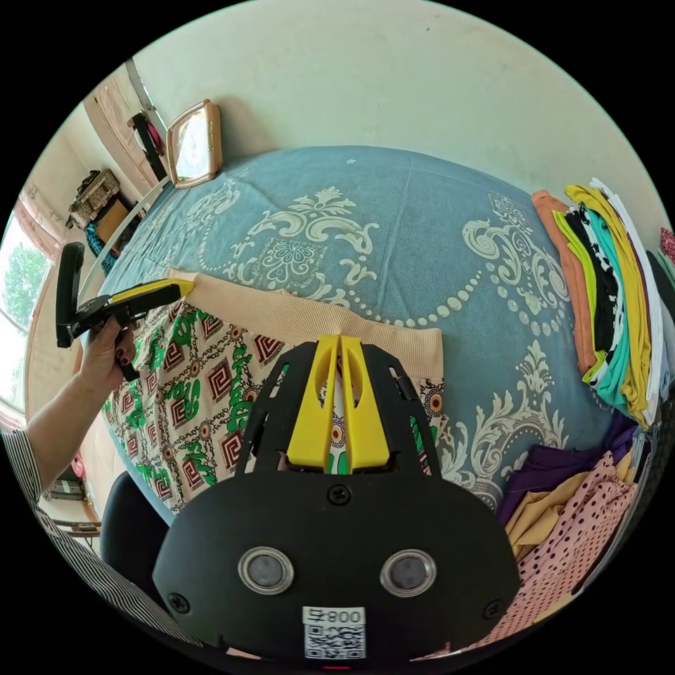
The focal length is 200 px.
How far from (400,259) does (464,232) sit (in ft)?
0.493

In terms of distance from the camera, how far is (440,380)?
0.196m

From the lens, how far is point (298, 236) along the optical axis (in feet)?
1.066

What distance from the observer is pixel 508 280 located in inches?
9.43

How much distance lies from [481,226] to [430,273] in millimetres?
187

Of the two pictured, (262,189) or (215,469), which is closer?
(215,469)

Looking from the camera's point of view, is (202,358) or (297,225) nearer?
(202,358)

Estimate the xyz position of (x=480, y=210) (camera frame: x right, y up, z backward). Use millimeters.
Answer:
(297, 282, -295)

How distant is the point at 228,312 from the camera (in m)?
0.278

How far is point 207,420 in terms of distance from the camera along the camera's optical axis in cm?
22.9

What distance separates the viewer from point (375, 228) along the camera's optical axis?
305mm

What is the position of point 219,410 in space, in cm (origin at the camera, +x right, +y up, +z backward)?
(-16.5, -9.1, -23.2)

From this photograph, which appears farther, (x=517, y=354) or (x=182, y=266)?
(x=182, y=266)

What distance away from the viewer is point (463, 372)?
0.209m

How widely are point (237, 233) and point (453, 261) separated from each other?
0.436 metres

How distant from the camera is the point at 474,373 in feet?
0.677

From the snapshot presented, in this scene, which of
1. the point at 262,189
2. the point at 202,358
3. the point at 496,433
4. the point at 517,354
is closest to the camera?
the point at 496,433

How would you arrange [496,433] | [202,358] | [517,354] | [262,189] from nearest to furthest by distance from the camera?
[496,433] → [517,354] → [202,358] → [262,189]

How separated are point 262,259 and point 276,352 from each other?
191mm

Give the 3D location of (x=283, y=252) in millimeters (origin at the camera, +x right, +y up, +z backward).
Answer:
(-101, 162, -318)

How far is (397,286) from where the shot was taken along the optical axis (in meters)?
0.263

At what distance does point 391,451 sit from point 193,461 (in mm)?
307

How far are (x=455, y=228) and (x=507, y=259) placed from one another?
0.110 m
